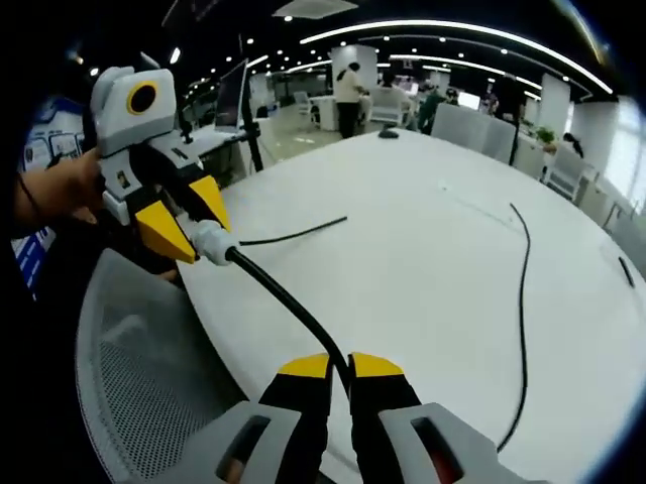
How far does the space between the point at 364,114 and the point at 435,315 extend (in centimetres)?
396.8

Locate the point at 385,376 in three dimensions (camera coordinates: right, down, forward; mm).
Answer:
(22, 52, 76)

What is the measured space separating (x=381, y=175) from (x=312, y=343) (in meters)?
0.482

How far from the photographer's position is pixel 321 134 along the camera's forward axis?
12.884 ft

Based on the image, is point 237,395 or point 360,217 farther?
point 360,217

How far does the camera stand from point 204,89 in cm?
341.8

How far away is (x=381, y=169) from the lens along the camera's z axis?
59.5cm

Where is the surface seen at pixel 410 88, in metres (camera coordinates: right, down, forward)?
(1.385, -2.893, 2.794)

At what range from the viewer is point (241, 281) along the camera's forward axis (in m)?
0.319

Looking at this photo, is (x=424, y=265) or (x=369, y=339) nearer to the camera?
(x=369, y=339)

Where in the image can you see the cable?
(284, 296)

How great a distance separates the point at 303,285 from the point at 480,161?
2.971 ft

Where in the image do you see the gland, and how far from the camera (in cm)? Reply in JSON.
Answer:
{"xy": [209, 243], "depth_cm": 10.4}

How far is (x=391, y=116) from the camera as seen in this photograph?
103.12 inches

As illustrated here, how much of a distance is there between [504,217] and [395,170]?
344 mm

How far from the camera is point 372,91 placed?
250.5 cm

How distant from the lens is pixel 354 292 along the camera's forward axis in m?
0.294

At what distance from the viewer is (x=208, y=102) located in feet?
12.134
